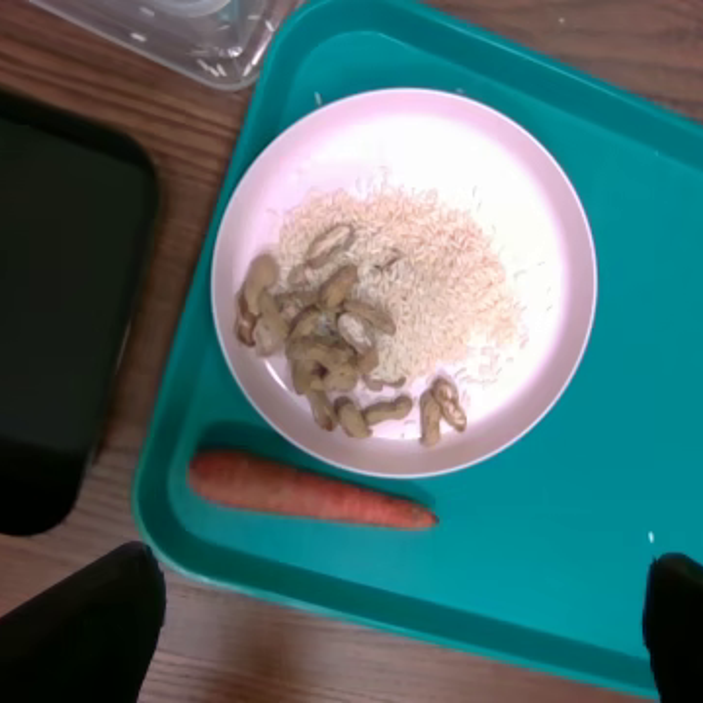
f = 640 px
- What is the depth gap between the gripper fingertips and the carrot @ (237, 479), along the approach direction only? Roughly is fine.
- 176 mm.
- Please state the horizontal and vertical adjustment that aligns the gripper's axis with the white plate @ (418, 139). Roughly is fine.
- Right by 6 mm and up by 30 mm.
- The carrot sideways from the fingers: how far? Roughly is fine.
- Left by 81 mm.
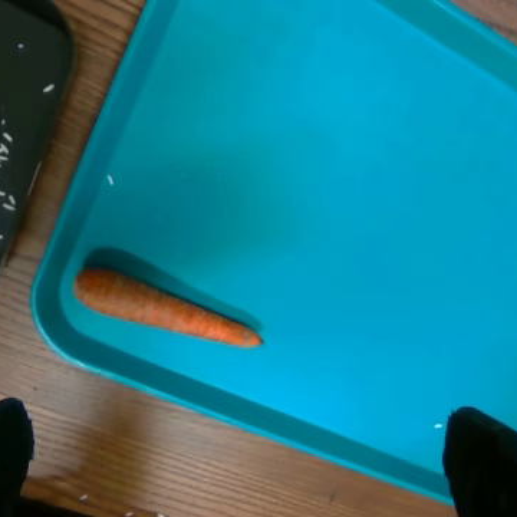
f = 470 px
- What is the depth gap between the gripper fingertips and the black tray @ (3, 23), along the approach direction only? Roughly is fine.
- 219 mm.
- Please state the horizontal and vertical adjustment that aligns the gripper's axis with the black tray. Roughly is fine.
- Left by 132 mm and up by 77 mm.
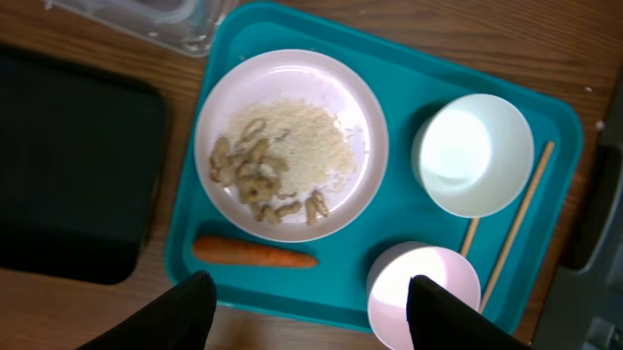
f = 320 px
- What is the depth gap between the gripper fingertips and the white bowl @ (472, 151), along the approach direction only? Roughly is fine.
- 254 mm.
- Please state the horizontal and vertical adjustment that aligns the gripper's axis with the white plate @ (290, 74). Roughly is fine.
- Left by 21 mm and up by 26 mm.
